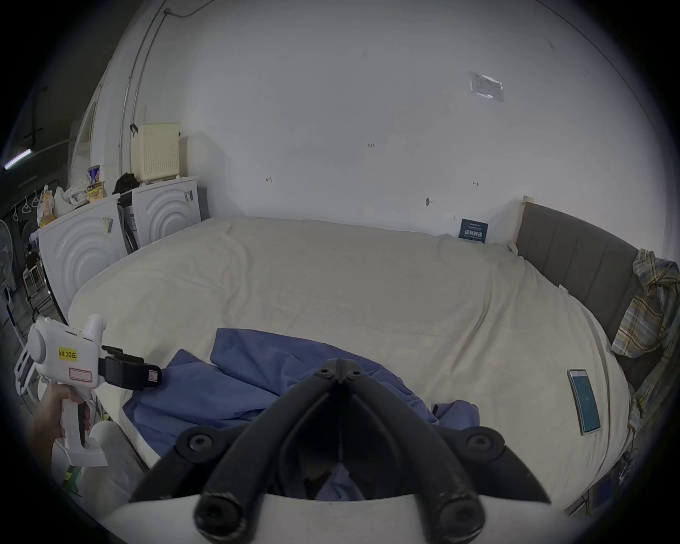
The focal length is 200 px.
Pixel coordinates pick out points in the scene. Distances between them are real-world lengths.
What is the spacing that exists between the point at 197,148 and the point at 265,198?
0.860 m

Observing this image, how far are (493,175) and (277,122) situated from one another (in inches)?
52.37

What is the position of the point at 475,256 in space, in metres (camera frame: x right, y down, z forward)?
(0.578, -0.068, 0.734)

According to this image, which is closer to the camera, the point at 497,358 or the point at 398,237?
the point at 497,358

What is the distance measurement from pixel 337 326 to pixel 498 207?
1.178 meters

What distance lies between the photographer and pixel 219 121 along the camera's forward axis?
105.1 cm

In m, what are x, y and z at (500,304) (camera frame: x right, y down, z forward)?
(0.423, 0.086, 0.418)

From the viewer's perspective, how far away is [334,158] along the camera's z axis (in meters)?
1.040

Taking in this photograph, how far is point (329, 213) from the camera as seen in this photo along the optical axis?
1.185m

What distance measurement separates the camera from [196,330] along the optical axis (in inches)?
13.07

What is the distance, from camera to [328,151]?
102.8 centimetres

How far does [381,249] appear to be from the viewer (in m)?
0.749

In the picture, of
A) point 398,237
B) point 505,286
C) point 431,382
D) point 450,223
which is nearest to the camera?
point 431,382

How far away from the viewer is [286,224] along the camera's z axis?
102.3cm

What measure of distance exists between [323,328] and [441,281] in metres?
0.372

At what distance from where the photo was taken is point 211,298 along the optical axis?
1.408ft

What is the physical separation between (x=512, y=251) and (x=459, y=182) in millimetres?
499

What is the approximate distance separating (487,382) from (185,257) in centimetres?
94.7

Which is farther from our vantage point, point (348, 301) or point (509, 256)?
point (509, 256)

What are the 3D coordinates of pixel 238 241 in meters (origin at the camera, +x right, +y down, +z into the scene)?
(-0.421, -0.127, 0.767)

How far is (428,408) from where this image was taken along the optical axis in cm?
22.5

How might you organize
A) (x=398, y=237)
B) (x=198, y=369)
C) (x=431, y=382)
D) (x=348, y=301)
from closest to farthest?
(x=198, y=369) → (x=431, y=382) → (x=348, y=301) → (x=398, y=237)

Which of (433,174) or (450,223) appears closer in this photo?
(433,174)
